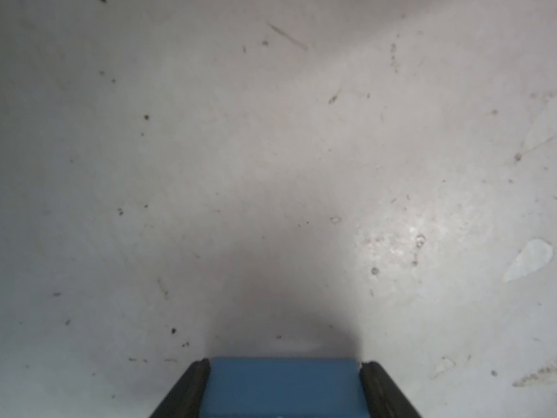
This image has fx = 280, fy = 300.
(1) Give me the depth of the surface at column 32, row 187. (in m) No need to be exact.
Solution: 0.09 m
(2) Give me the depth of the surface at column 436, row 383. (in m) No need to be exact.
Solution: 0.10 m
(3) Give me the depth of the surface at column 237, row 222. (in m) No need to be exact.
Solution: 0.09 m
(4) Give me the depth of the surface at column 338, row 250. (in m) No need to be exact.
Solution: 0.09 m
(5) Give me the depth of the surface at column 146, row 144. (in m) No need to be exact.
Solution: 0.08 m
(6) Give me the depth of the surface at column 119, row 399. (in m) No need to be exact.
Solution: 0.10 m
